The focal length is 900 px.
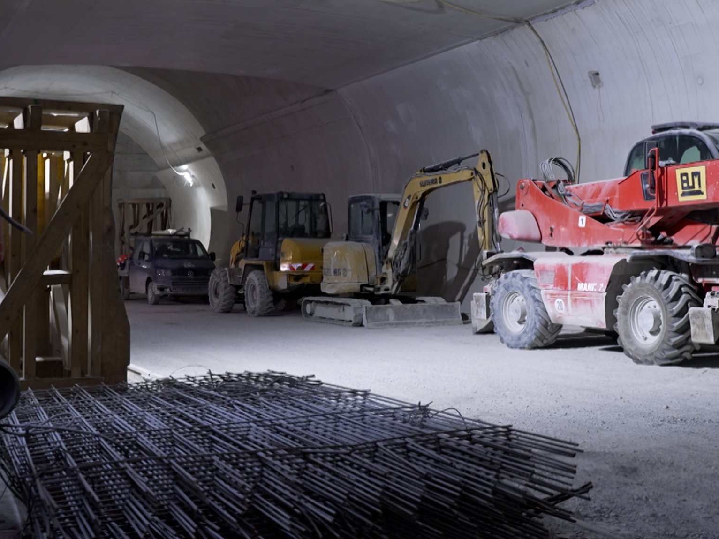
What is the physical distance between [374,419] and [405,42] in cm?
1003

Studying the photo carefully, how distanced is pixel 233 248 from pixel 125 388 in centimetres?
1200

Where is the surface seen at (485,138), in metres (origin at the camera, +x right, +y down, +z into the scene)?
(2.16, -2.25, 15.37)

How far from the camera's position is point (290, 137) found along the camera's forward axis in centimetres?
2134

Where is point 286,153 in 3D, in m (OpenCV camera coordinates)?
(-1.78, -2.81, 22.02)

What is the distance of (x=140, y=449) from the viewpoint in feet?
14.9

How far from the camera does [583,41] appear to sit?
12.2 meters

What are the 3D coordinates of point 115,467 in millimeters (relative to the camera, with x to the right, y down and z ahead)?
(-1118, 910, 4183)

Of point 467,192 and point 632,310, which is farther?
point 467,192

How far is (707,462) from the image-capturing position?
5.03 meters

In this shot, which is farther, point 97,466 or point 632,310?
point 632,310

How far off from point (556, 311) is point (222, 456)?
22.0ft

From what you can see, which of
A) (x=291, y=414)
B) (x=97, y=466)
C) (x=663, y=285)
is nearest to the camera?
(x=97, y=466)

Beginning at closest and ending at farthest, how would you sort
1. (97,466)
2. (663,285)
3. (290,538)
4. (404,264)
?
(290,538) < (97,466) < (663,285) < (404,264)

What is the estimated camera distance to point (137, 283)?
20.9 metres

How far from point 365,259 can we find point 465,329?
243 cm

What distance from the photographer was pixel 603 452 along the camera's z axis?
5.29 meters

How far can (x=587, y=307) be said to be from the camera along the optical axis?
9856 millimetres

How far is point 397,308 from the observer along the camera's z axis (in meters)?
13.7

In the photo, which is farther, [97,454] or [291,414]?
[291,414]

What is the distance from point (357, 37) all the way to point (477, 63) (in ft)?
6.49

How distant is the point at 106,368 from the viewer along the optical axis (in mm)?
6709

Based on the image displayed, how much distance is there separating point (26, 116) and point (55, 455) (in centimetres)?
298
